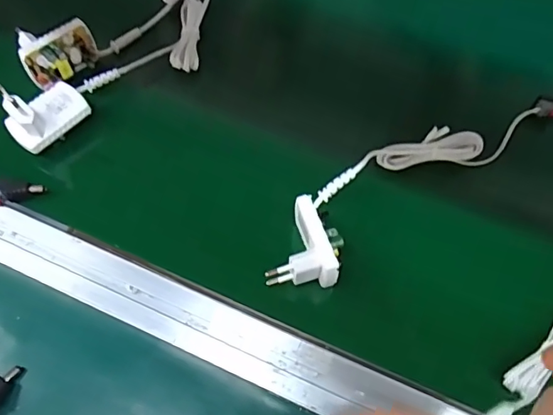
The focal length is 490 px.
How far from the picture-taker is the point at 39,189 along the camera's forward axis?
370 millimetres

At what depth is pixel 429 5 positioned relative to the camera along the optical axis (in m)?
1.020

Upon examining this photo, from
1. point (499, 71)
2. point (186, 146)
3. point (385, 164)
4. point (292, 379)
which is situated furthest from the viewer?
point (499, 71)

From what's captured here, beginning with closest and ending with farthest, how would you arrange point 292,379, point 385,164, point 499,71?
point 292,379 < point 385,164 < point 499,71

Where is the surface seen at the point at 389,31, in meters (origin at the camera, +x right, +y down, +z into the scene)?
(0.226, -0.350, 1.041)

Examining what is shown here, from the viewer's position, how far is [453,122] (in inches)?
42.11

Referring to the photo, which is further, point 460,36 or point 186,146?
point 460,36

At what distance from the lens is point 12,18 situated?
528 mm

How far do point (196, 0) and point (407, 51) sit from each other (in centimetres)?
69.4

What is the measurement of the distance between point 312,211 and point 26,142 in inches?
8.86

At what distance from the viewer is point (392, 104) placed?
3.492 feet

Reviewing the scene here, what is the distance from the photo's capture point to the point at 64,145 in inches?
15.73

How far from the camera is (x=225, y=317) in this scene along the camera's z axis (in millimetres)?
336

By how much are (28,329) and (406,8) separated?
37.47 inches

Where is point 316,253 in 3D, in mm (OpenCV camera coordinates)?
(25, 32, 320)

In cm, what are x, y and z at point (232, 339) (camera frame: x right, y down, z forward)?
(-3.1, 9.2, 32.9)

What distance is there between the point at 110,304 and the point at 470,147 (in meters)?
0.292

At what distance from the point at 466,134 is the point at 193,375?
26.8 centimetres

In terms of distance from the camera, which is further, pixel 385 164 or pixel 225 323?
pixel 385 164

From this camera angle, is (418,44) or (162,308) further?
(418,44)

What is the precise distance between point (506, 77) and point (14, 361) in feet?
3.326

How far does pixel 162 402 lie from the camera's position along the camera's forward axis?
0.312m

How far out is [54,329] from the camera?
0.327 meters
